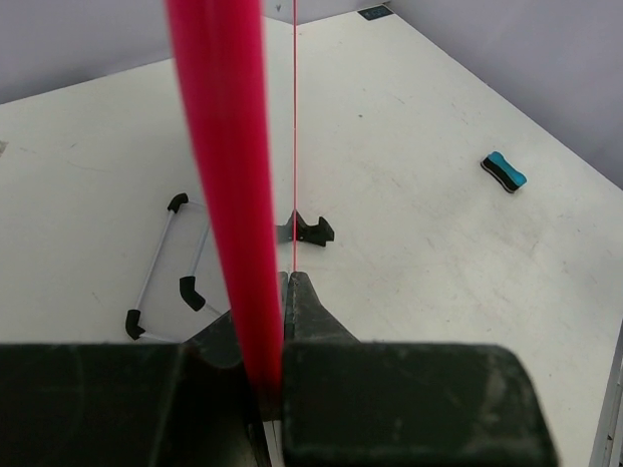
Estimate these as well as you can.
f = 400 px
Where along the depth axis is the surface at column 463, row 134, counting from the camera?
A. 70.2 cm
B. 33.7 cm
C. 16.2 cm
A
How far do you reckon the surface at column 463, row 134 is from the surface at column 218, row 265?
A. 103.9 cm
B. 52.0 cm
B
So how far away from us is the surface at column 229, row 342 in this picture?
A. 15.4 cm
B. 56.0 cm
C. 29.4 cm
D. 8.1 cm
D
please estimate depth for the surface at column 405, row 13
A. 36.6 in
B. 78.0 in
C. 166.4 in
A
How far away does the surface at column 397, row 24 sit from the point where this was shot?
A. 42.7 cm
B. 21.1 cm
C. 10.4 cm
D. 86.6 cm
D
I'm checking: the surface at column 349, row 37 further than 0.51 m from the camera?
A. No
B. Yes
B
